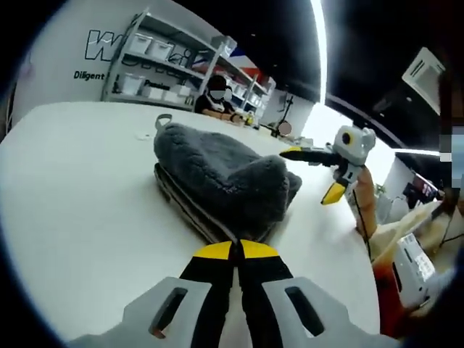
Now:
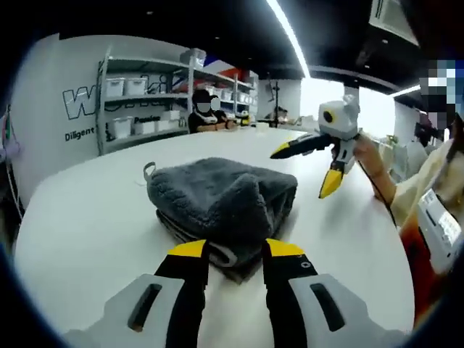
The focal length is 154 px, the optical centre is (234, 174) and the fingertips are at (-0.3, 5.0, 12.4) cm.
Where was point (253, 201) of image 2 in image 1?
[279, 181]
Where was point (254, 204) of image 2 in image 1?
[279, 184]
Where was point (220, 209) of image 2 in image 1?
[246, 178]
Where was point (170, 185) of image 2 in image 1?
[186, 139]
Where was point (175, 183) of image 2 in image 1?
[191, 140]
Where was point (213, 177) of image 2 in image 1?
[228, 152]
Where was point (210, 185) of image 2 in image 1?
[225, 158]
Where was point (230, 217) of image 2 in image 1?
[254, 190]
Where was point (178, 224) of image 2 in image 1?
[182, 184]
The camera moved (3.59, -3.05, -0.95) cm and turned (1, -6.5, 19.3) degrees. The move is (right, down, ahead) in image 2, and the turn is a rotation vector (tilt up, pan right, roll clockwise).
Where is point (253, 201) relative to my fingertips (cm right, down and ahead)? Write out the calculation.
In image 1: (279, 181)
Lens distortion: small
Corrected for the turn = (279, 181) rotated by (-1, 6.5, -19.3) degrees = (299, 165)
Parallax in x = 299 - 253 = 46 px
Pixels from centre = 299 - 234 = 65 px
Depth = (focal length · move right - pixels from centre · move ahead) / parallax = (154 · 3.59 - 65 · (-0.95)) / 46 = (552.86 - (-61.75)) / 46 = 614.61 / 46 = 13.4 cm
Right of the camera = (x - centre x) · depth / focal length = (253 - 234) · 13.4 / 154 = 1.7 cm
Down from the camera = (y - centre y) · depth / focal length = (201 - 174) · 13.4 / 154 = 2.3 cm
From the fingertips = (right, down, depth) - fingertips = (1.7, 2.3, 13.4) - (-0.3, 5.0, 12.4) = (2.0, -2.7, 1.0) cm
If I closed now, would that point be between the fingertips? no
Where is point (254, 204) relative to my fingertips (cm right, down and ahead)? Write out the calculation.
In image 1: (279, 184)
Lens distortion: small
Corrected for the turn = (279, 184) rotated by (-1, 6.5, -19.3) degrees = (300, 168)
Parallax in x = 300 - 254 = 46 px
Pixels from centre = 300 - 234 = 66 px
Depth = (focal length · move right - pixels from centre · move ahead) / parallax = (154 · 3.59 - 66 · (-0.95)) / 46 = (552.86 - (-62.7)) / 46 = 615.56 / 46 = 13.4 cm
Right of the camera = (x - centre x) · depth / focal length = (254 - 234) · 13.4 / 154 = 1.7 cm
Down from the camera = (y - centre y) · depth / focal length = (204 - 174) · 13.4 / 154 = 2.6 cm
From the fingertips = (right, down, depth) - fingertips = (1.7, 2.6, 13.4) - (-0.3, 5.0, 12.4) = (2.0, -2.4, 1.0) cm
If I closed now, would that point be between the fingertips? no
